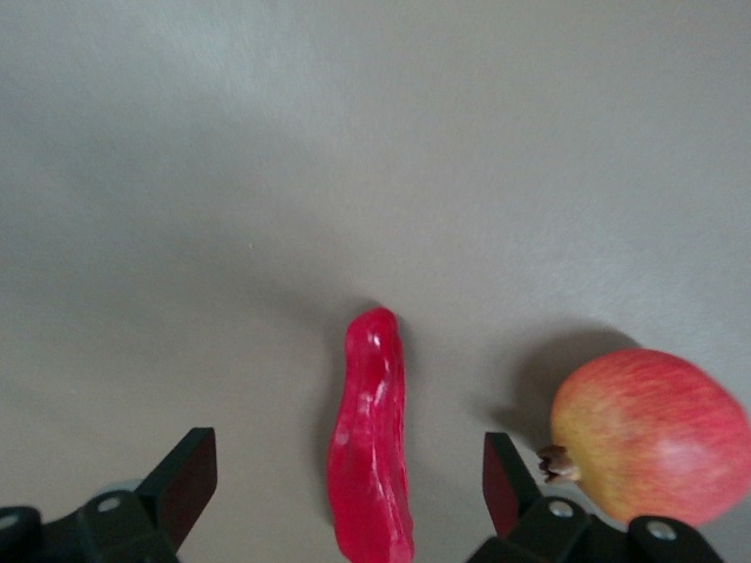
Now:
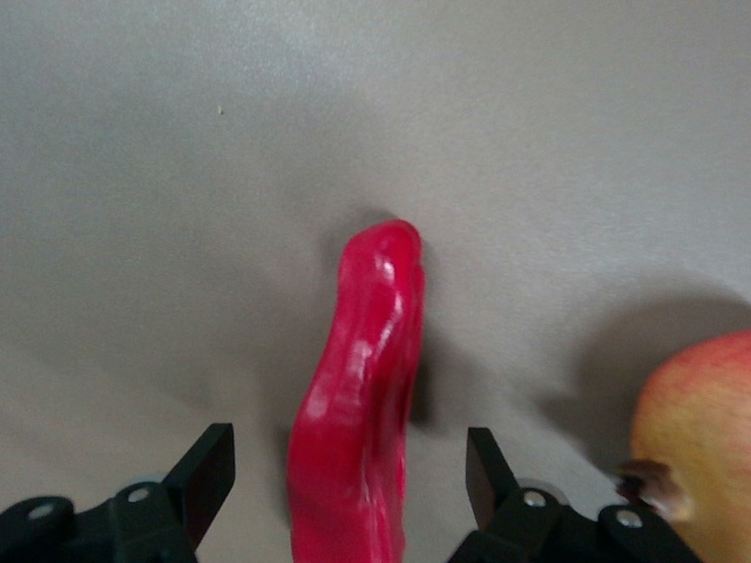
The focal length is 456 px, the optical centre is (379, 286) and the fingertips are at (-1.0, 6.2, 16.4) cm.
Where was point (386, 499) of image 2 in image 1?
[395, 492]
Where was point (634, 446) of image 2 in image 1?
[550, 436]
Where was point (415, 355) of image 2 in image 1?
[402, 394]
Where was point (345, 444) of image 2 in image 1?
[363, 460]
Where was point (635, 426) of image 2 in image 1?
[549, 423]
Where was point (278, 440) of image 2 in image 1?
[315, 461]
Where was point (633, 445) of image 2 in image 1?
[550, 436]
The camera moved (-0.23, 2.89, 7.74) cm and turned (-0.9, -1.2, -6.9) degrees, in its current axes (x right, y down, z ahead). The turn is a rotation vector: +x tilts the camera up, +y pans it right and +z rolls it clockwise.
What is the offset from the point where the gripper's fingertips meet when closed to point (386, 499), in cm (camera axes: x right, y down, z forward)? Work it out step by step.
In image 1: (395, 492)
Lens distortion: small, but there's too little parallax to triangulate reliably
Estimated depth ~ 14.5 cm
Right of the camera = (x - centre x) * depth / focal length = (386 - 379) * 14.5 / 456 = 0.2 cm
Down from the camera = (y - centre y) * depth / focal length = (499 - 286) * 14.5 / 456 = 6.8 cm
From the fingertips = (right, down, depth) - fingertips = (0.2, 6.8, 14.5) - (-1.0, 6.2, 16.4) = (1.2, 0.6, -1.9) cm
Would closing now pinch that exact spot? yes
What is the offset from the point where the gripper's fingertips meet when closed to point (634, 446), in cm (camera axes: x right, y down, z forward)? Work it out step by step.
In image 1: (550, 436)
Lens distortion: small
Corrected for the turn = (550, 436) rotated by (0.9, 1.2, 6.9) degrees = (541, 449)
Parallax in x = 541 - 634 = -93 px
Pixels from centre = 541 - 379 = 162 px
Depth = (focal length * move right - pixels from centre * move ahead) / parallax = (456 * (-0.23) - 162 * 7.74) / (-93) = (-104.88 - 1253.88) / (-93) = -1358.76 / (-93) = 14.6 cm
Right of the camera ~ 8.3 cm
Down from the camera ~ 5.2 cm
From the fingertips = (right, down, depth) - fingertips = (8.3, 5.2, 14.6) - (-1.0, 6.2, 16.4) = (9.3, -1.0, -1.8) cm
Would closing now pinch that exact spot? no
